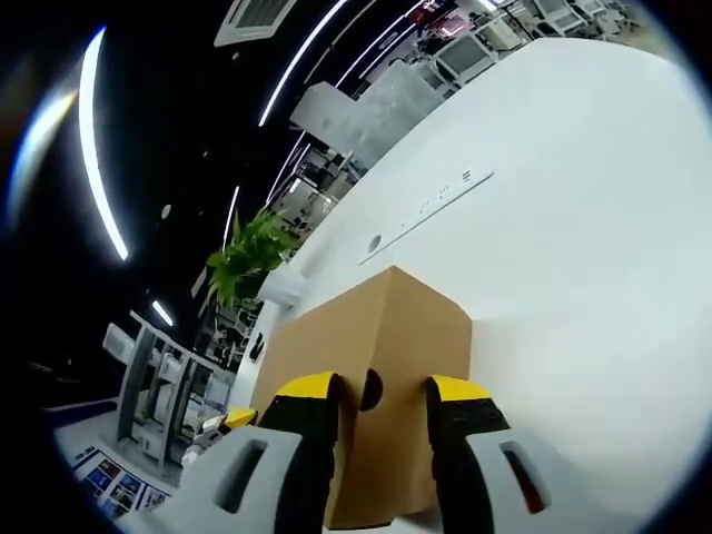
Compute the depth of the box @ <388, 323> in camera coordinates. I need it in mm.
119 millimetres
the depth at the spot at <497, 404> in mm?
124 millimetres
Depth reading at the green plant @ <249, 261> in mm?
654 millimetres
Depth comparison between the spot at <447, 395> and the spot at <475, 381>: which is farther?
The spot at <475, 381>
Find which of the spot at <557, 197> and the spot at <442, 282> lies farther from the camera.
The spot at <442, 282>
